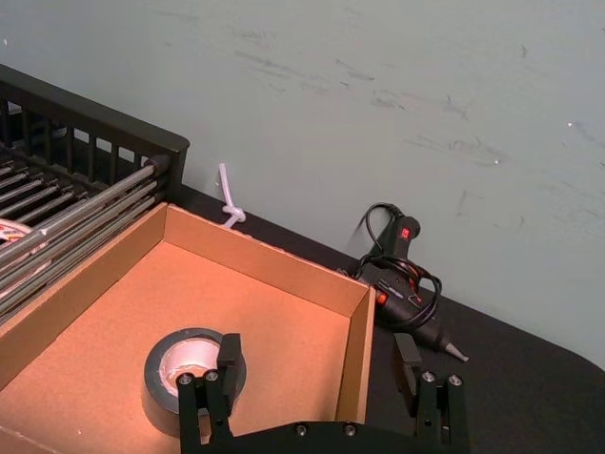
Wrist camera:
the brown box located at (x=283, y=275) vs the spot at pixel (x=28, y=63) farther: the spot at pixel (x=28, y=63)
